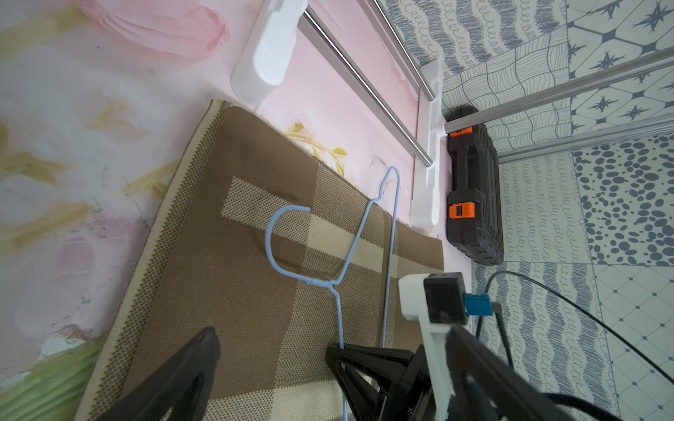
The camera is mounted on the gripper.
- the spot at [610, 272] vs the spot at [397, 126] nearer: spot at [397, 126]
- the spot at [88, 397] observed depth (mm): 132
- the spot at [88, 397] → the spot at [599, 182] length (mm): 1034
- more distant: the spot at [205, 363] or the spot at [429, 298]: spot at [429, 298]
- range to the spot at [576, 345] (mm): 575
